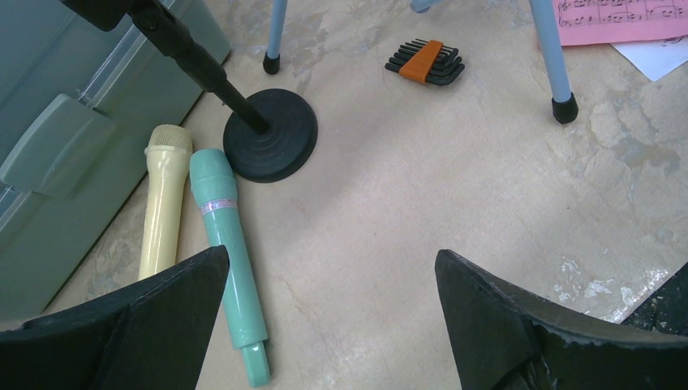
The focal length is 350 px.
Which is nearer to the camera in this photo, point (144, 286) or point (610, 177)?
point (144, 286)

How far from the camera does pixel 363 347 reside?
0.31 metres

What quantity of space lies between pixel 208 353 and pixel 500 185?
1.066 ft

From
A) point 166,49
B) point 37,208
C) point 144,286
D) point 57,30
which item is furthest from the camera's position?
point 37,208

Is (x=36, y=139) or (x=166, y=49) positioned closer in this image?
(x=166, y=49)

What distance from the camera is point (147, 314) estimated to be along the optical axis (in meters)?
0.09

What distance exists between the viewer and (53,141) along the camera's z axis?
30.1 cm

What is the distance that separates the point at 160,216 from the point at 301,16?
0.29 metres

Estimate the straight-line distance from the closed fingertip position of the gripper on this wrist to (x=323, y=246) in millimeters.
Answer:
200

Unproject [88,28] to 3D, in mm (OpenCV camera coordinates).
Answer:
(-229, -148, 304)

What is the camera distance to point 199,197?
0.35 metres

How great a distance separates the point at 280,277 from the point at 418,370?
153mm

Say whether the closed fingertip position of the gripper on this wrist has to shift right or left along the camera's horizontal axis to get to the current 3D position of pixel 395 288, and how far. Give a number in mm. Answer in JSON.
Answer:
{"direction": "right", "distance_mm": 50}

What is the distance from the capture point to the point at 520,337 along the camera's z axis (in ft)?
0.25

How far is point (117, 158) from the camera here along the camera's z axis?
1.221ft

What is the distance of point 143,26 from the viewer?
22.4 cm

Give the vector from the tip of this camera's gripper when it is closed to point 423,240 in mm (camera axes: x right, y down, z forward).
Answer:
(77, 16, 177)

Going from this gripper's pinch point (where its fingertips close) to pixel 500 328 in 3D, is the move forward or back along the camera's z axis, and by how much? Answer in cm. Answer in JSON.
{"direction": "back", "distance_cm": 6.1}

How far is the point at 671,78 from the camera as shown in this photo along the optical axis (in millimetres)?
311

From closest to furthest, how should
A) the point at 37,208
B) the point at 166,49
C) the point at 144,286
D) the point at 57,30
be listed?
the point at 144,286 → the point at 166,49 → the point at 57,30 → the point at 37,208

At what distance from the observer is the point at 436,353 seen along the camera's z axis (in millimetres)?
296

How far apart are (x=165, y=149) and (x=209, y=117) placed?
0.08 meters

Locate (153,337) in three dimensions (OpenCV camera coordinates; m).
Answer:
(-0.051, 0.037, 0.090)

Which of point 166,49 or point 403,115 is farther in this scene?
point 403,115

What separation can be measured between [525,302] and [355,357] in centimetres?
25.6

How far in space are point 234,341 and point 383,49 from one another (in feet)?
1.10

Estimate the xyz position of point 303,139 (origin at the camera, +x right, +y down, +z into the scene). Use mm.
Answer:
(-47, -60, 369)
